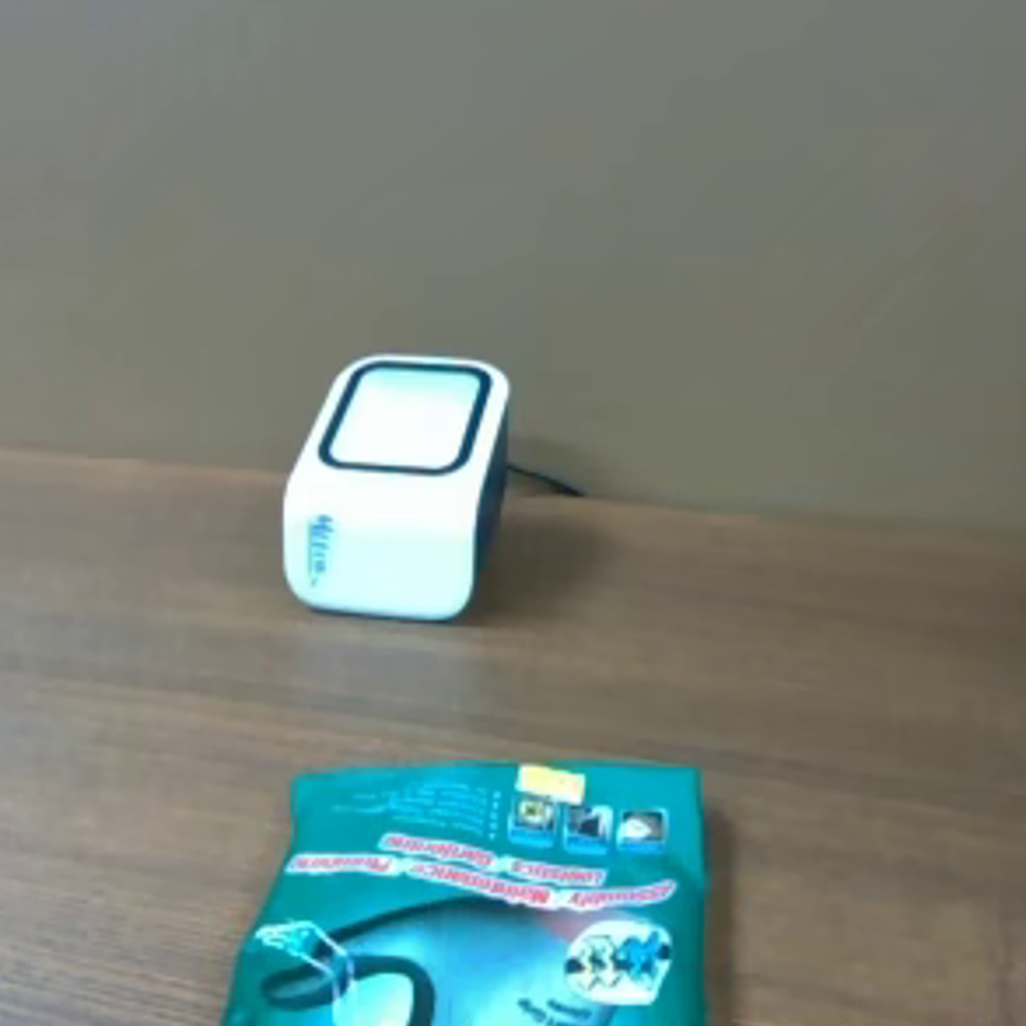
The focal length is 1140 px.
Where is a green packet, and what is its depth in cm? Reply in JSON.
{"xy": [470, 1003], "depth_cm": 29.9}
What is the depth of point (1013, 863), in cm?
37.3
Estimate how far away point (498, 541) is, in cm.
59.6
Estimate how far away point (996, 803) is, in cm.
40.1
